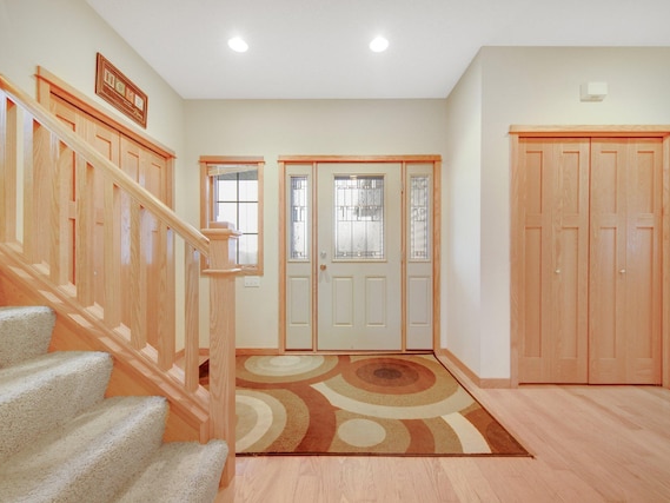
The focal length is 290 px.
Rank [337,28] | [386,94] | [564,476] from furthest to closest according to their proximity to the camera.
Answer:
[386,94] → [337,28] → [564,476]

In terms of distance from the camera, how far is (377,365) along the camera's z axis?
285 centimetres

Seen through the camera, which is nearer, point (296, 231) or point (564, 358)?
point (564, 358)

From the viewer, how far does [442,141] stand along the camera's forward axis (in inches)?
124

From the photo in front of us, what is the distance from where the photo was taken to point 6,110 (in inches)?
55.2

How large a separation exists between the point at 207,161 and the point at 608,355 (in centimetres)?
413

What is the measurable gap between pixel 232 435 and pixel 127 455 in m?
0.45

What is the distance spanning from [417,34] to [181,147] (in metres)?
2.52

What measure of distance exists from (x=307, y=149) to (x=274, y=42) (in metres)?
1.02

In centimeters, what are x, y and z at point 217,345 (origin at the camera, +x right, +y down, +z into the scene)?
(-55, 44, 137)

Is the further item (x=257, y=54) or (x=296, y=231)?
(x=296, y=231)

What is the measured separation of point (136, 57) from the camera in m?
2.49

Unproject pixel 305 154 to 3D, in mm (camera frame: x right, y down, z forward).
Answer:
(-314, -1043, 3173)

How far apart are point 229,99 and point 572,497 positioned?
4.00m

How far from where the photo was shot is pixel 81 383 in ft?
3.84

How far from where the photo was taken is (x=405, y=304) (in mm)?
3197

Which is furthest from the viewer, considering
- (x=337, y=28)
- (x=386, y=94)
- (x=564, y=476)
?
(x=386, y=94)

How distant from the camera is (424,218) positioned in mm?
3220

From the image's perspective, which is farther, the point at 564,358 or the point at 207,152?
the point at 207,152

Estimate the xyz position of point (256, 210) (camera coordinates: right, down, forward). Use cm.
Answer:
(-87, -46, 327)

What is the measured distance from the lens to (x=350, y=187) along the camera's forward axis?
3244 mm

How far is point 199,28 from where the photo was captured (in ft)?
7.26

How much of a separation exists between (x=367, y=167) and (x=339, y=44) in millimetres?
1180
